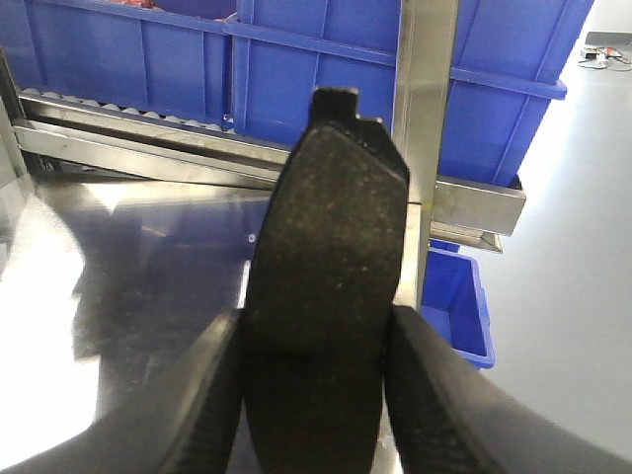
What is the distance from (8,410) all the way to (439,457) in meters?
0.430

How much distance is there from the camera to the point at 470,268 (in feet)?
4.638

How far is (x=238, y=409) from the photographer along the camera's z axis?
0.109m

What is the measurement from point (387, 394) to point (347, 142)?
0.059 meters

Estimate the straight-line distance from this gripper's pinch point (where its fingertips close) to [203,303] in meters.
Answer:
0.400

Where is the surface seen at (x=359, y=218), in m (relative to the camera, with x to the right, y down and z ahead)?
(0.010, 0.000, 0.108)

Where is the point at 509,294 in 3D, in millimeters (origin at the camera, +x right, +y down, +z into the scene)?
(660, 253, 1683)

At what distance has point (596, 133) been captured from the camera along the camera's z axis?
2.881 metres

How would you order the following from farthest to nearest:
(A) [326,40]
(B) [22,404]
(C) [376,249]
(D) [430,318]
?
(D) [430,318] > (A) [326,40] > (B) [22,404] > (C) [376,249]

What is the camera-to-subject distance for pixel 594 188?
2.323 metres

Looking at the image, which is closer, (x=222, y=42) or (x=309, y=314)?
(x=309, y=314)

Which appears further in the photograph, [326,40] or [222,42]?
[222,42]

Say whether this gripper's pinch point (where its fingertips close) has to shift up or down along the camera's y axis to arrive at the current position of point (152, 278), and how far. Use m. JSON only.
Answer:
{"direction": "down", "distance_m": 0.033}

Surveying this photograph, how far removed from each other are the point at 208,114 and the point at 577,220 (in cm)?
181.7

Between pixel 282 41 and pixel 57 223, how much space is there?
381 millimetres

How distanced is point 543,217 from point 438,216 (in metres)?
1.565

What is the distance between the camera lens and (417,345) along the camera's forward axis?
9.6 cm

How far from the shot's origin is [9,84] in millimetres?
724

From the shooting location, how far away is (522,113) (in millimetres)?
681

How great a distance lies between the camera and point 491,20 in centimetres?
62.5

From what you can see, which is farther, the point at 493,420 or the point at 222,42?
the point at 222,42

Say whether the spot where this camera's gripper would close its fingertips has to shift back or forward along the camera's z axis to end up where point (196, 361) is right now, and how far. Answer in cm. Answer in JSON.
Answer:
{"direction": "back", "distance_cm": 2.9}

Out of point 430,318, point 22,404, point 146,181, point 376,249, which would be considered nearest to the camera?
point 376,249

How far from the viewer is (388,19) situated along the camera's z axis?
64.1 cm

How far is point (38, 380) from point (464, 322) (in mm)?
1116

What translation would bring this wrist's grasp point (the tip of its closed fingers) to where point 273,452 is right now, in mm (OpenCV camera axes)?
(-11, 28, 2)

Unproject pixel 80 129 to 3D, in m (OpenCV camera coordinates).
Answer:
(-0.369, -0.143, 0.771)
